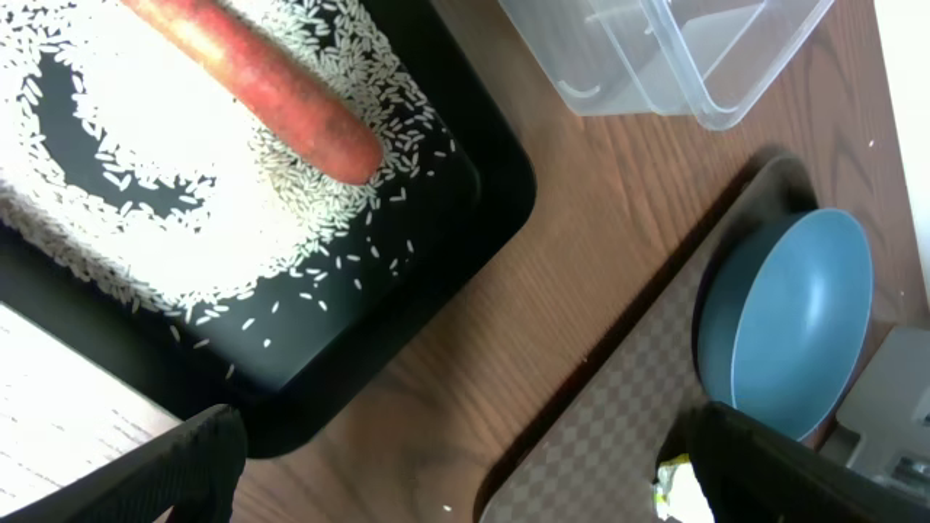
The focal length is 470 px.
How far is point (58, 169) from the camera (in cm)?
17.8
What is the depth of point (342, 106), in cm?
20.1
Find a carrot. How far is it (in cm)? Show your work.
Pixel: (285, 96)
Opposite edges: (238, 98), (280, 50)
Size in the image = √((280 − 238)² + (98 − 50)²) = 64 px
Physical size ≈ 2.6 cm
Depth = focal length × physical size / size in the image = 470 × 2.6 / 64 = 19.1 cm
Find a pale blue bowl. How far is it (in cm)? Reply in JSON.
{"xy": [789, 297], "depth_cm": 42.5}
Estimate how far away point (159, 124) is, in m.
0.190
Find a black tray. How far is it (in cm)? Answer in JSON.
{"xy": [292, 387], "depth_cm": 23.1}
